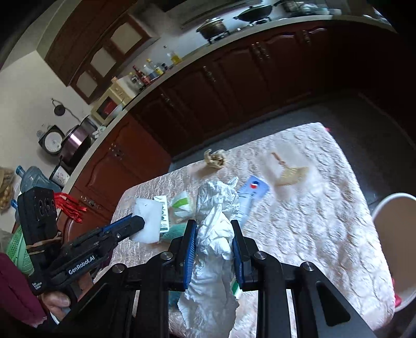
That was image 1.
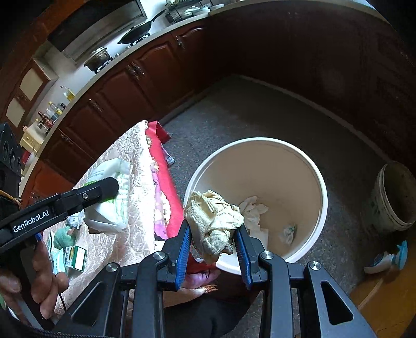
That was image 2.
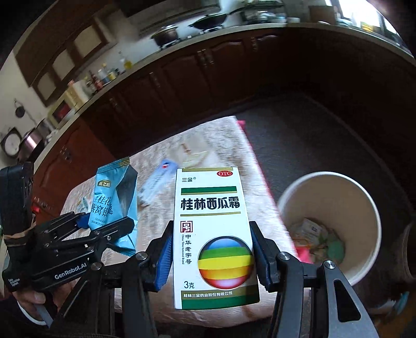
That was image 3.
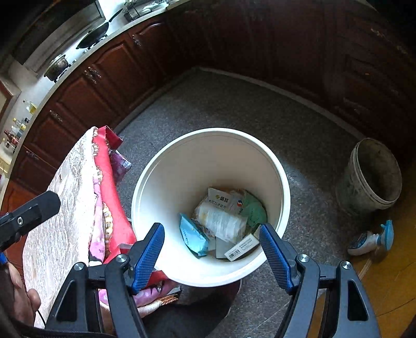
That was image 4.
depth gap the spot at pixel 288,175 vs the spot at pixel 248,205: 24.7 cm
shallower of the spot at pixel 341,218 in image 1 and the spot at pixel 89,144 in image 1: the spot at pixel 341,218 in image 1
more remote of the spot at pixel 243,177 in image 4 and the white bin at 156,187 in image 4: the spot at pixel 243,177 in image 4
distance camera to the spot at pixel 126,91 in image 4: 106.8 cm
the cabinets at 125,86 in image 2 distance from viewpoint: 98.7 cm
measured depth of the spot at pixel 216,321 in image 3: 14.2 cm
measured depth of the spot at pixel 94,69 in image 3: 104.3 cm
